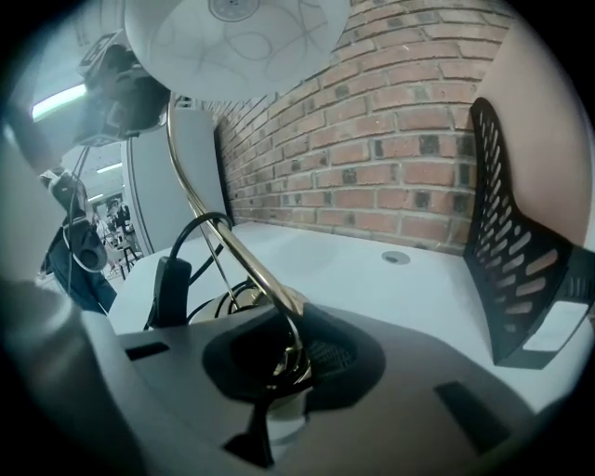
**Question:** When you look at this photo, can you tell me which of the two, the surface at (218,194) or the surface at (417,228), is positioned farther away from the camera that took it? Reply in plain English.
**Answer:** Checking the surface at (218,194) against the surface at (417,228), the farther from the camera turns out to be the surface at (218,194).

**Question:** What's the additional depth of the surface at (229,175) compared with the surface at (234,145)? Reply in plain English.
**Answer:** The depth offset of the surface at (229,175) relative to the surface at (234,145) is 5.8 in.

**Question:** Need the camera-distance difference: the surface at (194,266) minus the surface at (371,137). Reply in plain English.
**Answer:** How much farther the surface at (194,266) is than the surface at (371,137) from the camera: 2.6 in.

